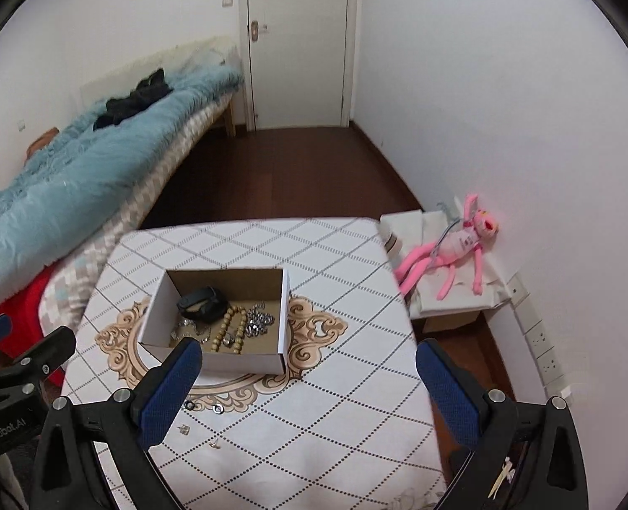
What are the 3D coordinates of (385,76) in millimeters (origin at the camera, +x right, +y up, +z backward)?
(446, 1117, -1284)

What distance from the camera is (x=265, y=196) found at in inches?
52.72

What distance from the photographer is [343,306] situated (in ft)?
1.219

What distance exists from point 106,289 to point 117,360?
0.524 feet

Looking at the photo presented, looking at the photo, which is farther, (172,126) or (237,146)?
(237,146)

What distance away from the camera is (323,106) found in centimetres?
201.6

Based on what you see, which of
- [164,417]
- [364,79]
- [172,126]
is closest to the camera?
[164,417]

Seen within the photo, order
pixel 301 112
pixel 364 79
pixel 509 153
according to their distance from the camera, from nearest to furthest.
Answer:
1. pixel 509 153
2. pixel 364 79
3. pixel 301 112

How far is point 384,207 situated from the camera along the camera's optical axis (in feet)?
4.308

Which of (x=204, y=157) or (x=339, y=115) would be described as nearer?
(x=204, y=157)

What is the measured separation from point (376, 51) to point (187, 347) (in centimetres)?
190.8

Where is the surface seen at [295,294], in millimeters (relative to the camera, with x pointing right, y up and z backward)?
(-27, -60, -384)

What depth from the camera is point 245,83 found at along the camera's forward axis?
1760mm

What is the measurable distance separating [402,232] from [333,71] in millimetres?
1740

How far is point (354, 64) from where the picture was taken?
1.736 meters

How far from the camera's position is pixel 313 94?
1923 millimetres

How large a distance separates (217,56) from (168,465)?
2203mm

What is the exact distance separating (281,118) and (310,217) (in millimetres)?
1362

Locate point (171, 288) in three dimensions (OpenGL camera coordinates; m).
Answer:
(-0.206, -0.048, -0.332)

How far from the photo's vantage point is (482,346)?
736 mm

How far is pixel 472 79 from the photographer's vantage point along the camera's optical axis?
0.613 m

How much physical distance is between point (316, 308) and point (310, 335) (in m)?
0.045
